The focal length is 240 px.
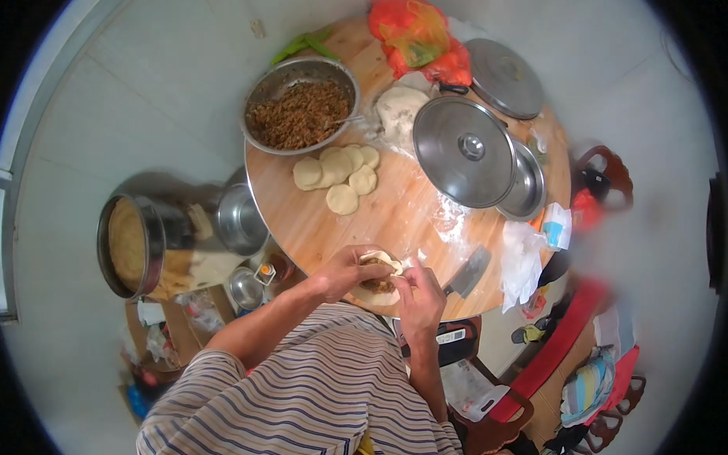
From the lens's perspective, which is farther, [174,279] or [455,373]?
[455,373]

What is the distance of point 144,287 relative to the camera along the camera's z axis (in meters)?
0.52

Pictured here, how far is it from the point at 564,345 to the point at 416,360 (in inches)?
63.26

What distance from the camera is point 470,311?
70.5cm

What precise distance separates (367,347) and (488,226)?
58.1cm

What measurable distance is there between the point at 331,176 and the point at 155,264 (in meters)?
0.69

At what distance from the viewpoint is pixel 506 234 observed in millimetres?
700

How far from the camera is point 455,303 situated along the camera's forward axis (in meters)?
0.70

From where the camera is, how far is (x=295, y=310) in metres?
0.34

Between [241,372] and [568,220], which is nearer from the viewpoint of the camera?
[241,372]

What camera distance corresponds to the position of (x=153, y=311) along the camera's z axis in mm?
982

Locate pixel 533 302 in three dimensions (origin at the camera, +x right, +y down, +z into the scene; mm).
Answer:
(1019, 439, 1123)

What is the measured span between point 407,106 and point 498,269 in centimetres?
61.1

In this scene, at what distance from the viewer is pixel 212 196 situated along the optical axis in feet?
3.55

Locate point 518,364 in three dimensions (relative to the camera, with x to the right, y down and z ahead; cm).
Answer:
(116.9, 102.0, 130.8)

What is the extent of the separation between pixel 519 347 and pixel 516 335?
0.11 m

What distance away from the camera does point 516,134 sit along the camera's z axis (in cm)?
76.8

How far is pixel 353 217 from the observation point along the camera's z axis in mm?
721

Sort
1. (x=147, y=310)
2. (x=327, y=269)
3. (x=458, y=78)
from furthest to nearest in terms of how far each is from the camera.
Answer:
(x=147, y=310) → (x=458, y=78) → (x=327, y=269)

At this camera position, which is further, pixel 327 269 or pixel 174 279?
pixel 174 279

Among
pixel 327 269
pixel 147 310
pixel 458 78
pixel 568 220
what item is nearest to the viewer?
pixel 327 269

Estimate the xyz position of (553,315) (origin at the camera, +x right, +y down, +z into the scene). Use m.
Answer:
(1.531, 0.689, 1.383)

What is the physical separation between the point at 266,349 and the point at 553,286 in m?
1.80
